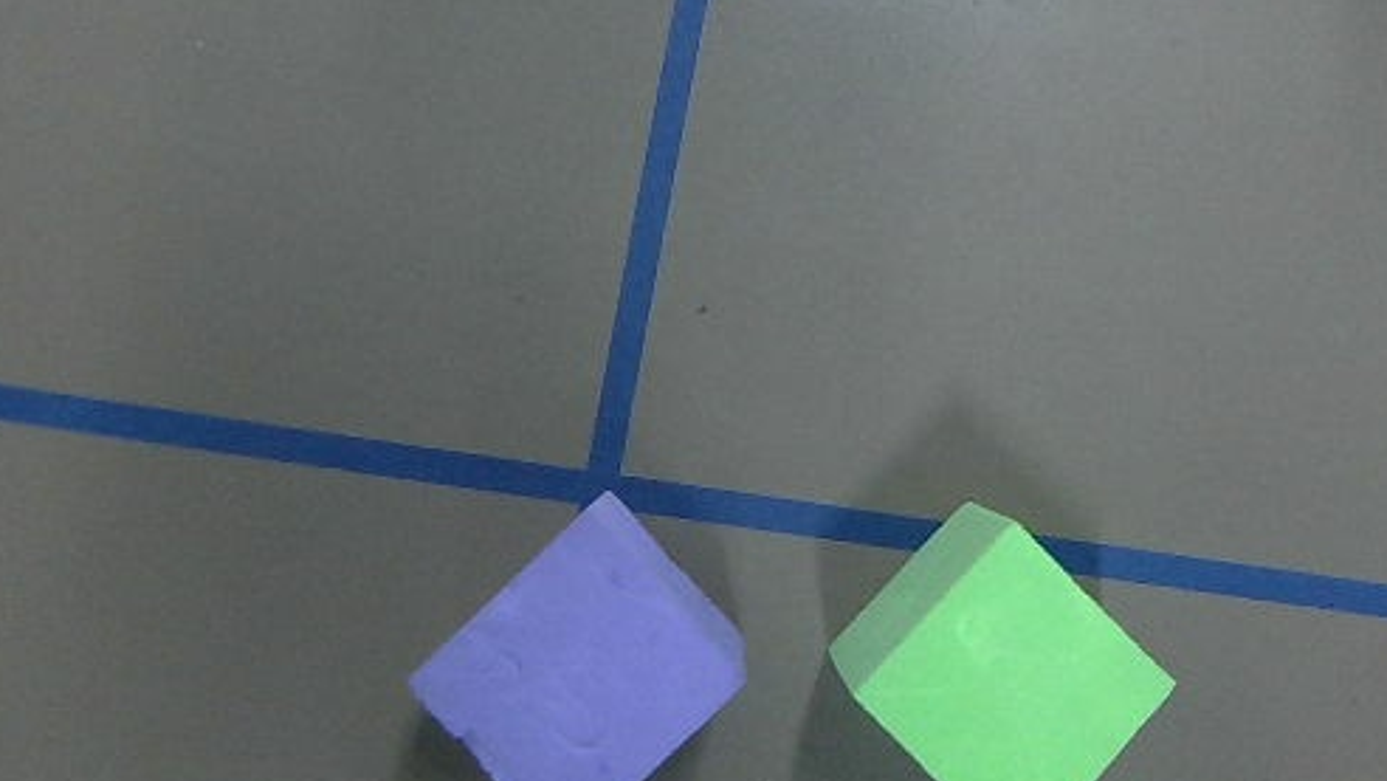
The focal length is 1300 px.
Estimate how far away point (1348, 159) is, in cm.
42.0
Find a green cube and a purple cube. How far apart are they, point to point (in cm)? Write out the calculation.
Green cube: pixel (985, 658), depth ≈ 33.1 cm
Purple cube: pixel (596, 663), depth ≈ 32.3 cm
Offset across the image ≈ 9.8 cm
Depth offset = 33.1 - 32.3 = 0.8 cm
Straight-line distance = sqrt(offset across the image^2 + depth offset^2) = sqrt(9.8^2 + 0.8^2) = 9.8 cm
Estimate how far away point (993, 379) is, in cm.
40.1
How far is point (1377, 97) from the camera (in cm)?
42.4
